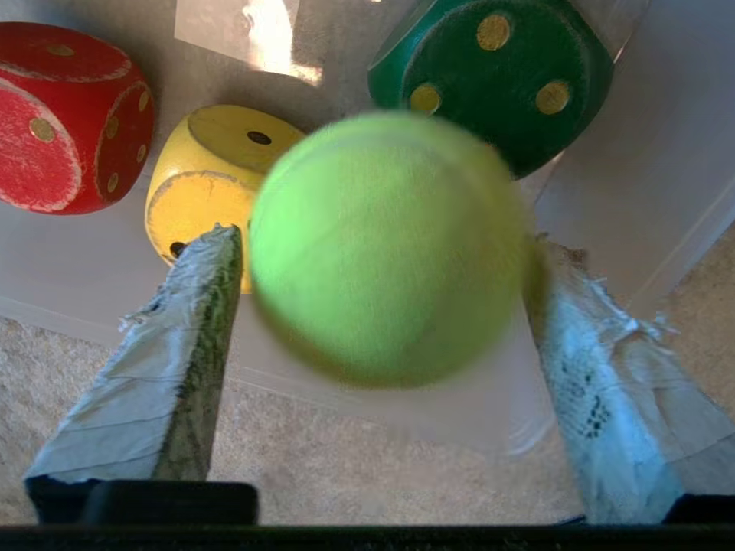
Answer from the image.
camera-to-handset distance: no handset in this image
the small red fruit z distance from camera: no small red fruit visible
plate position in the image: plate not visible
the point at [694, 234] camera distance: 204 mm
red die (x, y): [38, 122]
